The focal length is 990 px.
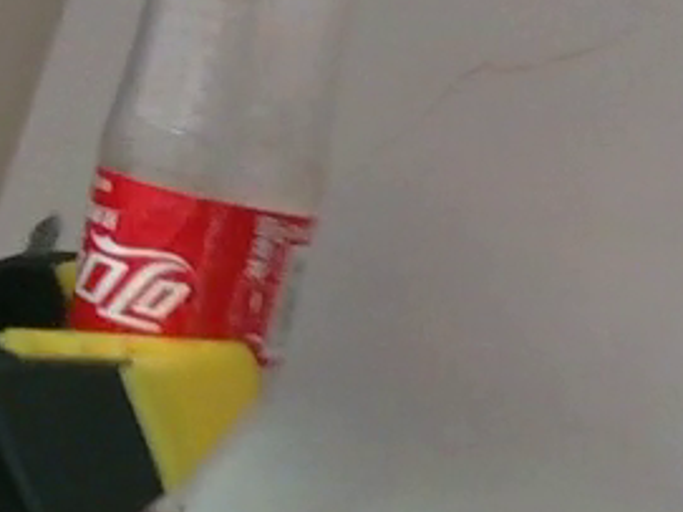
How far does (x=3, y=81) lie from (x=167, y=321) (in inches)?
22.17

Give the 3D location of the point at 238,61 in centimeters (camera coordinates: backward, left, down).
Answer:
(-26.7, 2.6, -5.0)

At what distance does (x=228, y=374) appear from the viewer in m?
0.264

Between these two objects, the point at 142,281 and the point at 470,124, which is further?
the point at 470,124

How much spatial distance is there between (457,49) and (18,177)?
38.6 cm

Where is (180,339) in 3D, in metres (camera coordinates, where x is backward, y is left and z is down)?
(-0.267, 0.041, 0.022)

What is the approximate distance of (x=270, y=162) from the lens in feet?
0.892

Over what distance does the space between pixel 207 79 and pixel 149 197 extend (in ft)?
0.112

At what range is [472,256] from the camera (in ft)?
1.341

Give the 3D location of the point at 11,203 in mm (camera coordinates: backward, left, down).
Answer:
(-717, 224, -35)

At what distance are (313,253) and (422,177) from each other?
70mm

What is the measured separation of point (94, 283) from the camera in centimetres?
27.5

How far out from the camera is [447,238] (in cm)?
42.2

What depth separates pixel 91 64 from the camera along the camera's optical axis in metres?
0.691

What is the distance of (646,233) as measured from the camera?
35.3 cm

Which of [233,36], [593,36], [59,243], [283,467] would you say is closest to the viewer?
[233,36]

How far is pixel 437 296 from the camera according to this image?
41.7cm

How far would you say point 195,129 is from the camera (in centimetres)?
26.6

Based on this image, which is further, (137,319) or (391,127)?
(391,127)

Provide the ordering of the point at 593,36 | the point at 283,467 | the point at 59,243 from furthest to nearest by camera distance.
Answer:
the point at 59,243
the point at 283,467
the point at 593,36

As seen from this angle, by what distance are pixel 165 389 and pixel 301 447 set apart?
208 millimetres

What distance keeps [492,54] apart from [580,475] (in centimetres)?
19.0

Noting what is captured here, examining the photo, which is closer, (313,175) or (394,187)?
(313,175)
